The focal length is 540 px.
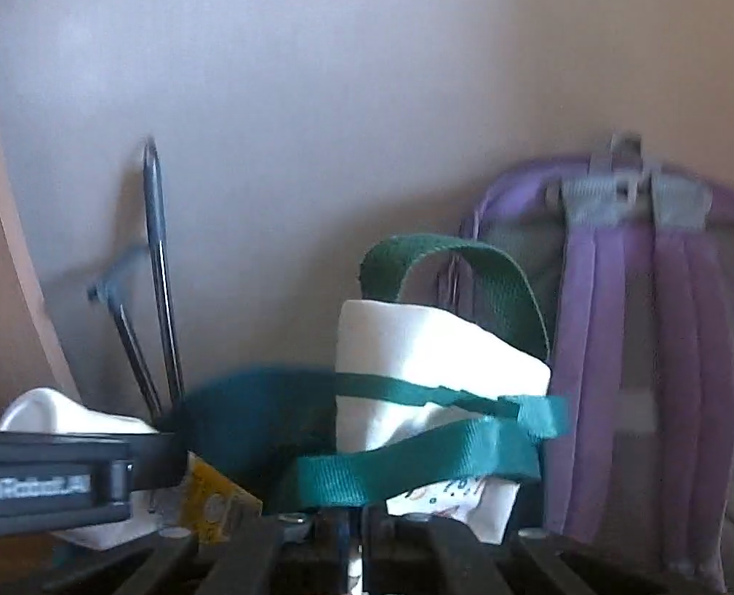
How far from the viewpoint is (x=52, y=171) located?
57.0cm

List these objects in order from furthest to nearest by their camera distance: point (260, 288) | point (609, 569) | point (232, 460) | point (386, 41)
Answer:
point (260, 288) → point (386, 41) → point (232, 460) → point (609, 569)

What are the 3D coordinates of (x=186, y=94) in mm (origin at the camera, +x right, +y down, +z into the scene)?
(-185, -217, 517)

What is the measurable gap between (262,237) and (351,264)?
100 mm

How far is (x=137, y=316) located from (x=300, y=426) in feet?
1.04

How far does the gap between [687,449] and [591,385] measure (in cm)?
10.2

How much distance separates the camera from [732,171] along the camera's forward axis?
1.493 feet

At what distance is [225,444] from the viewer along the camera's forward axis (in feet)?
1.15

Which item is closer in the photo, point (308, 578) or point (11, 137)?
point (308, 578)

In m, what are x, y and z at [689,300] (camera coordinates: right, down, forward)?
(0.264, -0.005, 0.387)

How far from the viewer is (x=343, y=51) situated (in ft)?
1.58

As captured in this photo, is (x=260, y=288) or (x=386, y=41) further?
(x=260, y=288)

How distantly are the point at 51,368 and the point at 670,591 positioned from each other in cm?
66.1

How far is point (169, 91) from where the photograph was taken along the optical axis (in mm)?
517

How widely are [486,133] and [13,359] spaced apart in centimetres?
59.1

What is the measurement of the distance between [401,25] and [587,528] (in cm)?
47.7

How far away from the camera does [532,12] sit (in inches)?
17.22

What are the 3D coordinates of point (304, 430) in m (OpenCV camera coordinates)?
(-0.043, 0.091, 0.363)

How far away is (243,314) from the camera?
616 millimetres

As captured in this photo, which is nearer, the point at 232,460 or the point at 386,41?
the point at 232,460

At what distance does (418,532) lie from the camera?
0.09m

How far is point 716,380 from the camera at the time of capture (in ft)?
1.19

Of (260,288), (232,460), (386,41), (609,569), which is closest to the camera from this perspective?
(609,569)
